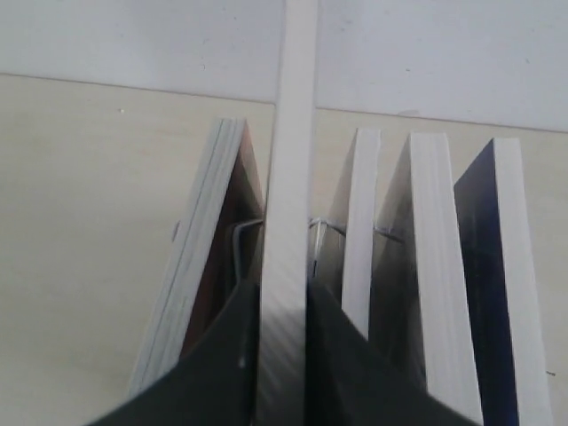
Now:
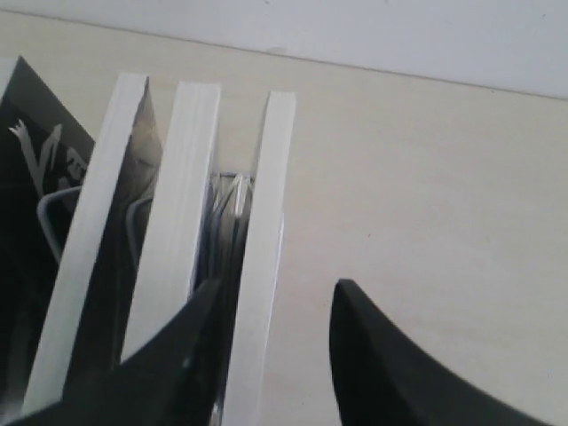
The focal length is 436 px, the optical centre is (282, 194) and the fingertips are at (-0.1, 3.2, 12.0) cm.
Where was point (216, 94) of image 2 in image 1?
[443, 140]
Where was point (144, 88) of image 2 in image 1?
[380, 140]
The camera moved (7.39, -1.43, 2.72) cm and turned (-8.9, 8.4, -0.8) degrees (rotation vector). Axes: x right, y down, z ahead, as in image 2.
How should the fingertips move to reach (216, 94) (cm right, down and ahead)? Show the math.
Same point in image 1: (443, 140)
Lens distortion: small
Without the rotation = (443, 140) rotated by (8.9, -8.4, 0.8) degrees = (378, 75)
Parallax in x = 378 - 216 = 162 px
Pixels from centre = 378 - 282 = 96 px
Depth = (focal length · move right - pixels from centre · move ahead) / parallax = (436 · 7.39 - 96 · 2.72) / 162 = (3222.04 - 261.12) / 162 = 2960.92 / 162 = 18.3 cm
Right of the camera = (x - centre x) · depth / focal length = (216 - 282) · 18.3 / 436 = -2.8 cm
Down from the camera = (y - centre y) · depth / focal length = (94 - 194) · 18.3 / 436 = -4.2 cm
Offset = (right, down, depth) - fingertips = (-2.8, -4.2, 18.3) - (-0.1, 3.2, 12.0) = (-2.7, -7.4, 6.3) cm
Between the fingers? no
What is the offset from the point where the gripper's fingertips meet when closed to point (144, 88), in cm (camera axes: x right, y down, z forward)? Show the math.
Same point in image 1: (380, 140)
Lens distortion: small
Without the rotation = (380, 140) rotated by (8.9, -8.4, 0.8) degrees = (318, 72)
Parallax in x = 318 - 144 = 174 px
Pixels from centre = 318 - 282 = 36 px
Depth = (focal length · move right - pixels from centre · move ahead) / parallax = (436 · 7.39 - 36 · 2.72) / 174 = (3222.04 - 97.92) / 174 = 3124.12 / 174 = 18.0 cm
Right of the camera = (x - centre x) · depth / focal length = (144 - 282) · 18.0 / 436 = -5.7 cm
Down from the camera = (y - centre y) · depth / focal length = (88 - 194) · 18.0 / 436 = -4.4 cm
Offset = (right, down, depth) - fingertips = (-5.7, -4.4, 18.0) - (-0.1, 3.2, 12.0) = (-5.6, -7.6, 6.0) cm
Between the fingers? no
